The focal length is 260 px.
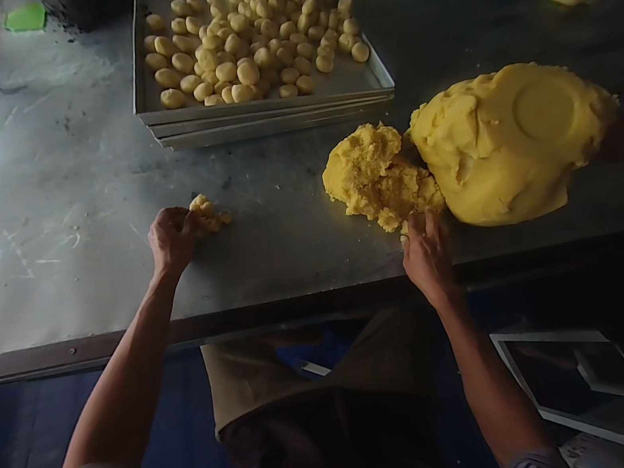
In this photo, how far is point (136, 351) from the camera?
34.2cm

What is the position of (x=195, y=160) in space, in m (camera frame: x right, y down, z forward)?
(-0.256, -0.161, 0.578)

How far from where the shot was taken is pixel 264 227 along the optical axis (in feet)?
1.736

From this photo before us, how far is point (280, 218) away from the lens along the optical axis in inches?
21.12

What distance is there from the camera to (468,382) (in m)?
0.371

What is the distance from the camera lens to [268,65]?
0.552 metres

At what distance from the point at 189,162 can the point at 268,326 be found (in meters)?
0.419

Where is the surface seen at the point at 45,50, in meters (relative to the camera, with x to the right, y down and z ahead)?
(-0.712, -0.492, 0.704)

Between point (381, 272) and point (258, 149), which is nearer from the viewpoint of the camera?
point (381, 272)

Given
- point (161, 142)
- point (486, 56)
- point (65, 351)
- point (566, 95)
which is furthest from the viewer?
point (486, 56)

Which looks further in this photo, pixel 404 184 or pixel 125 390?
pixel 404 184

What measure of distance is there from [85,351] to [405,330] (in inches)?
23.28

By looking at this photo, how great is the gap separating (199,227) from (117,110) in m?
0.402

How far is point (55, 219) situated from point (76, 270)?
128 mm

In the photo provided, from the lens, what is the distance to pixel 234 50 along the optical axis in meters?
0.542

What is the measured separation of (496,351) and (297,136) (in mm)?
1122

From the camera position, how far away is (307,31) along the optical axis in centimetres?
63.7

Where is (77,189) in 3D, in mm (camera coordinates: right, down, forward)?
(-491, -94, 550)

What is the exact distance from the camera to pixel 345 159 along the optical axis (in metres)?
0.484

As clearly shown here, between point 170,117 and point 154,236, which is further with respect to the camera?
point 170,117

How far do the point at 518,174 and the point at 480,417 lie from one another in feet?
1.116

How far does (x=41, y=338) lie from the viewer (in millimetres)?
441

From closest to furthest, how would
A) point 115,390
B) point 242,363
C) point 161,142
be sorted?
1. point 115,390
2. point 161,142
3. point 242,363
